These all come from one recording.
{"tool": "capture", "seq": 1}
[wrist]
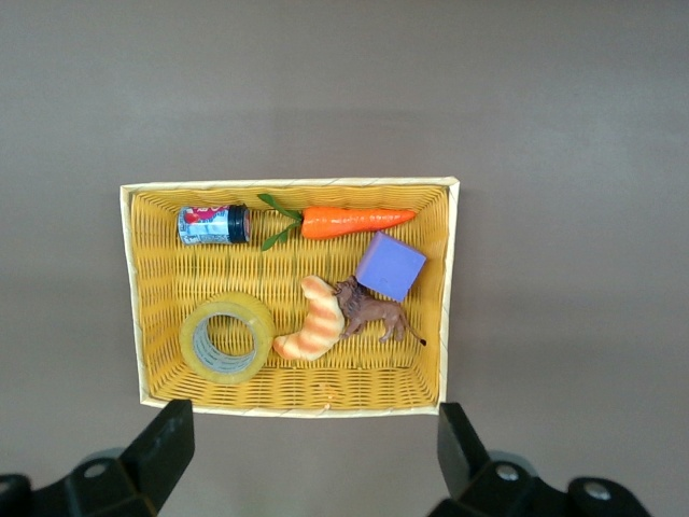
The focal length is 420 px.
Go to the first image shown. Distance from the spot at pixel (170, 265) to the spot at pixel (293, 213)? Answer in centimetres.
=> 17.8
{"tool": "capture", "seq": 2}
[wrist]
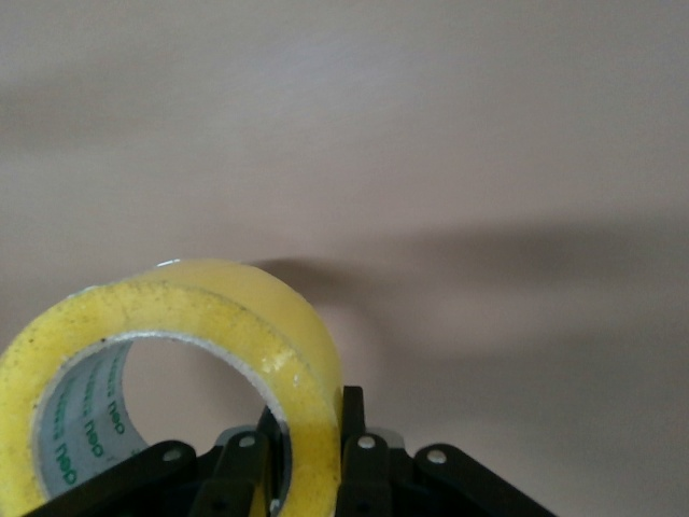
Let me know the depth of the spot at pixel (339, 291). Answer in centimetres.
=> 21.1
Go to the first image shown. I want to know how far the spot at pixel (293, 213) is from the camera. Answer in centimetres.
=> 52.9
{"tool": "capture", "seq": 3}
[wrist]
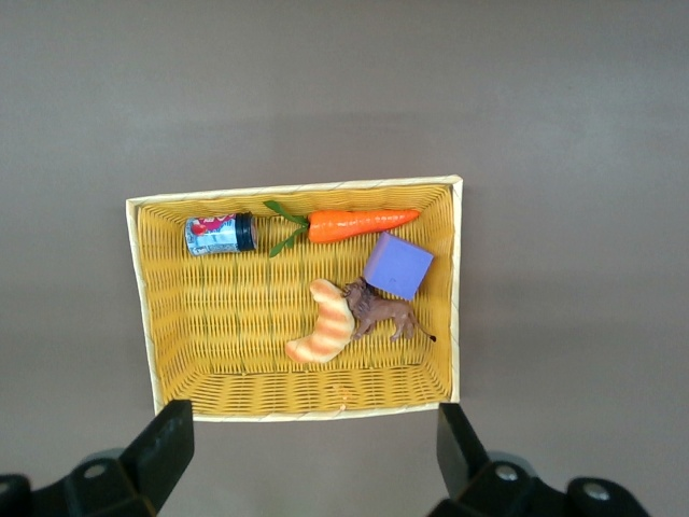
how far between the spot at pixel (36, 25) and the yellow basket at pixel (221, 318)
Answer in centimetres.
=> 42.4
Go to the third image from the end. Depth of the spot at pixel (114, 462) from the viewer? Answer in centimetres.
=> 10.9
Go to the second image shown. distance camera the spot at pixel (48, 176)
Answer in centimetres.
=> 22.7
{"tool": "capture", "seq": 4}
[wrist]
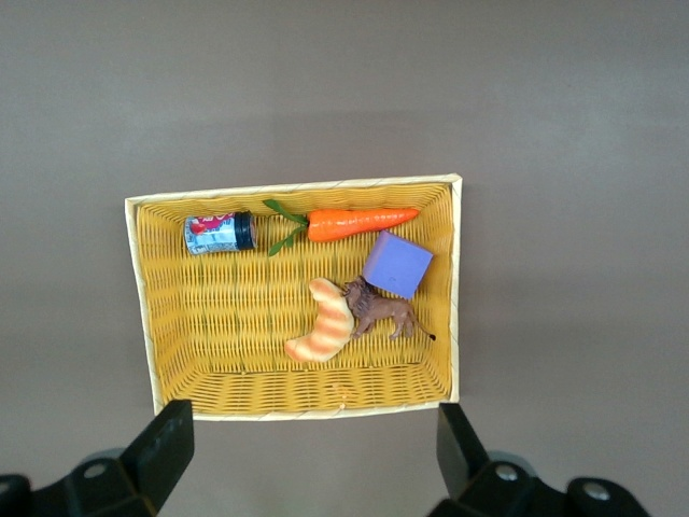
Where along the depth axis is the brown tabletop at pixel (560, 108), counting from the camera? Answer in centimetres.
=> 52.7
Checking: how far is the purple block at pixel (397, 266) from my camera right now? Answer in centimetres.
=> 49.5
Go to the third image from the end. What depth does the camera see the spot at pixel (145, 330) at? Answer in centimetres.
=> 11.5
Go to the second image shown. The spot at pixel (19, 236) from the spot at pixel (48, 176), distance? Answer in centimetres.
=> 4.3
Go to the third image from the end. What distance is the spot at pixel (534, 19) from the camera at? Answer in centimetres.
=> 16.9
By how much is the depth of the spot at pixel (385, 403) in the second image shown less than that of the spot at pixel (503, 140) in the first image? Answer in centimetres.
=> 30.4
